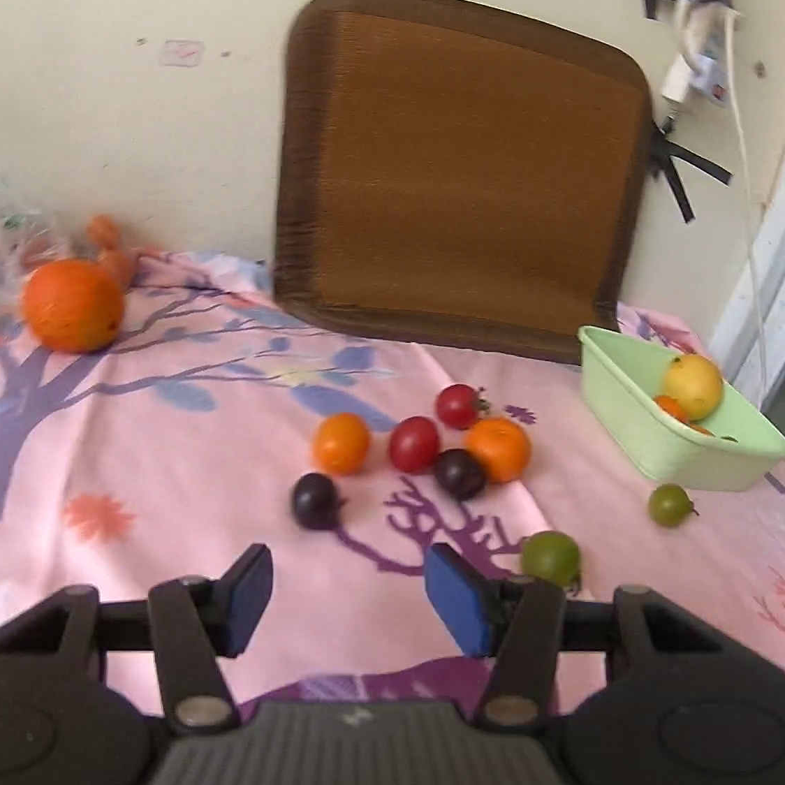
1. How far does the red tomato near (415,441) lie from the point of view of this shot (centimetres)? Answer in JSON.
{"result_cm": 27.1}
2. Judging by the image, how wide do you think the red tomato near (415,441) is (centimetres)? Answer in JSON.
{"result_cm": 2.7}
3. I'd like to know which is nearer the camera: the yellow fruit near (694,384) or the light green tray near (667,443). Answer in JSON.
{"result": "light green tray"}
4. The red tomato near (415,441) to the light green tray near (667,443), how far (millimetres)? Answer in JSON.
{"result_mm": 182}
